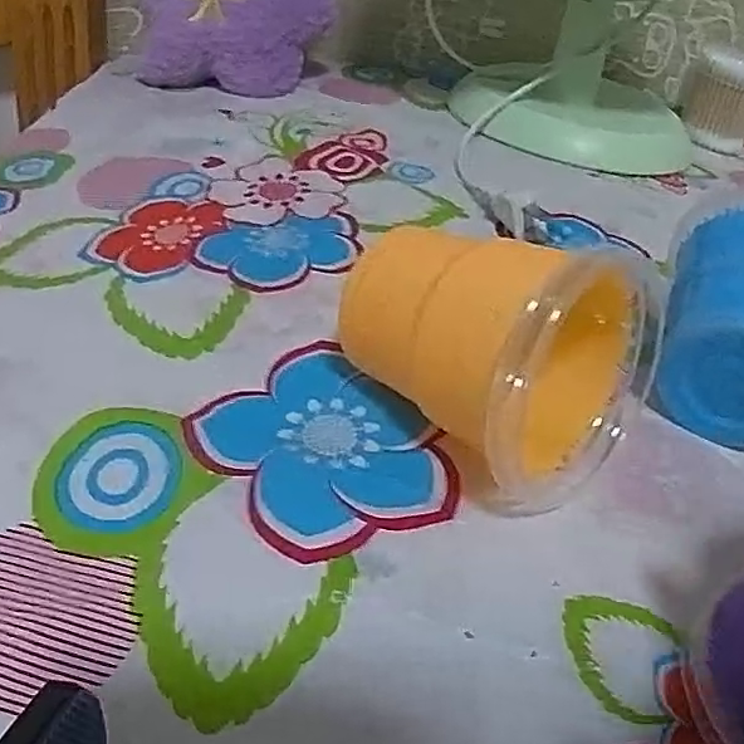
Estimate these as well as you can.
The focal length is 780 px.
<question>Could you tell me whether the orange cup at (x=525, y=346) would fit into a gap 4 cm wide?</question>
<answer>no</answer>
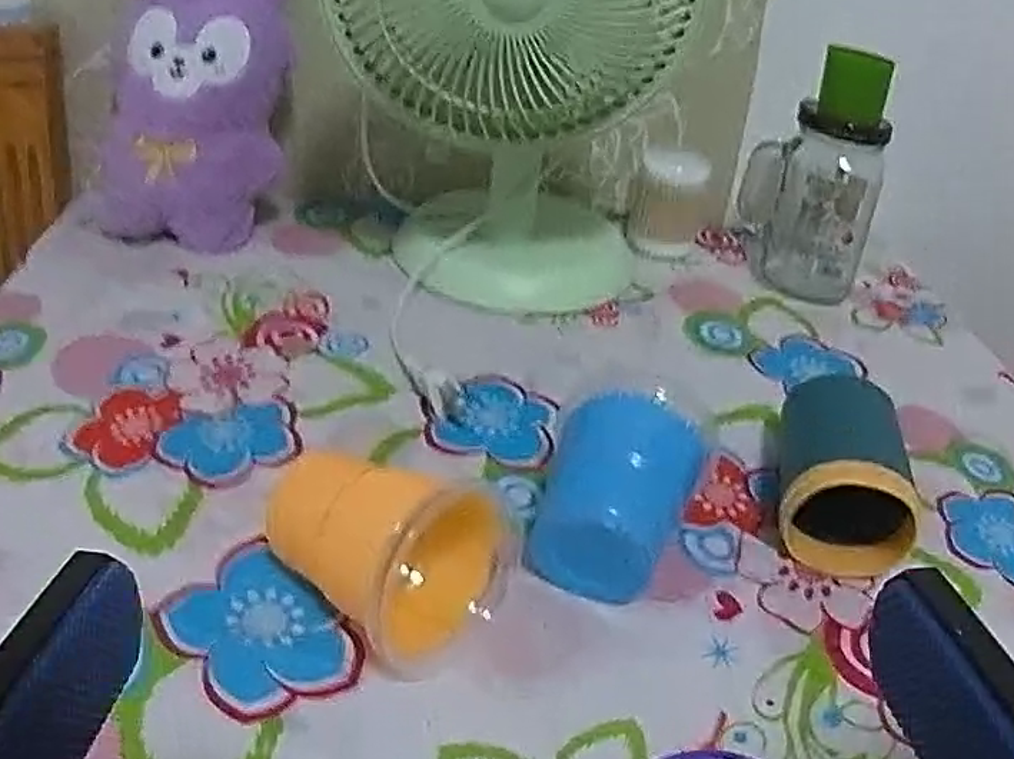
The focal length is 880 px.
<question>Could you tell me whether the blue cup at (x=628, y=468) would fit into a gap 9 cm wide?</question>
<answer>yes</answer>
